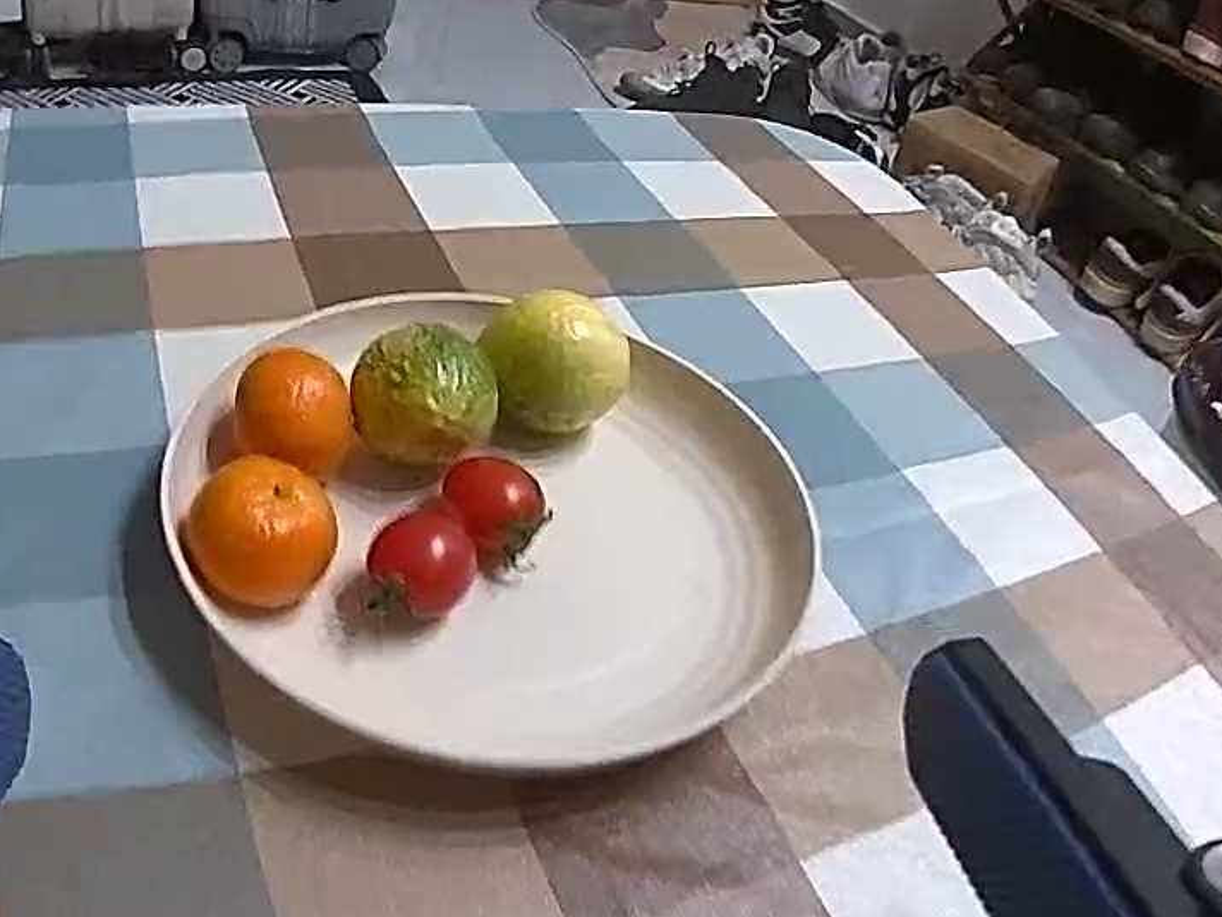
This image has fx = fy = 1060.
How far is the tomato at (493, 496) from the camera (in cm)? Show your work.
Real span ≈ 3.3 cm
Edge pixels: (471, 457), (526, 552)
Apparent span = sqrt((526 - 471)^2 + (552 - 457)^2) = 110 px
Distance = focal length * real span / apparent span = 1060 * 3.3 / 110 = 31.8 cm
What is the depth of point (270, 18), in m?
1.727
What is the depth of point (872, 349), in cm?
45.5
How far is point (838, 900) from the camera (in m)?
0.233
